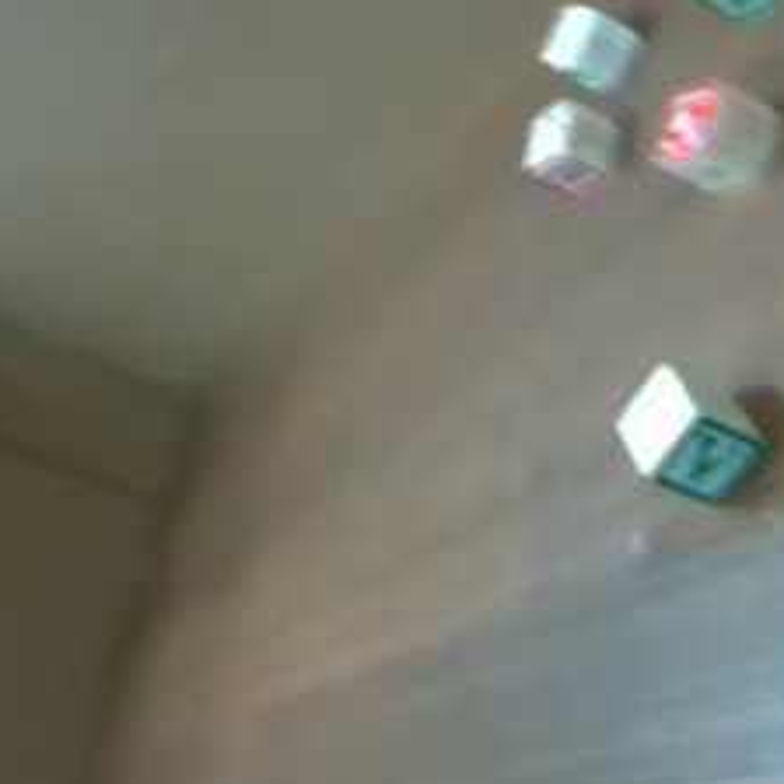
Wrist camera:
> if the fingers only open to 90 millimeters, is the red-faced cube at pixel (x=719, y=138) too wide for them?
No
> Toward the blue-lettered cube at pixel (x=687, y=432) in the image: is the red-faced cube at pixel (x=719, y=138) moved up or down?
Down
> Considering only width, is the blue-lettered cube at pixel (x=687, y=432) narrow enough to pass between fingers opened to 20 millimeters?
No
